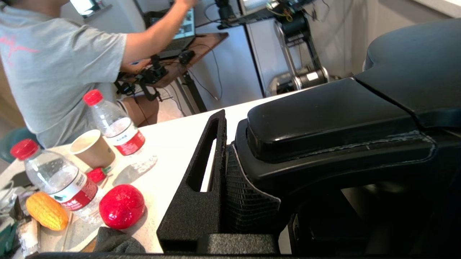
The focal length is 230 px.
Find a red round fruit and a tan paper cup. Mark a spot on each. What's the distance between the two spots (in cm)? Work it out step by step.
Red round fruit: at (122, 206), depth ≈ 41.5 cm
Tan paper cup: at (90, 148), depth ≈ 54.5 cm
Difference in the image plane ≈ 16.6 cm
Depth difference = 54.5 − 41.5 = 13.0 cm
Straight-line distance = √(difference in the image plane² + depth difference²) = √(16.6² + 13.0²) = 21.1 cm
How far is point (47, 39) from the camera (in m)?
0.728
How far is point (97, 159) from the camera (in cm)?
56.9
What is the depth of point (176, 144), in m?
0.603
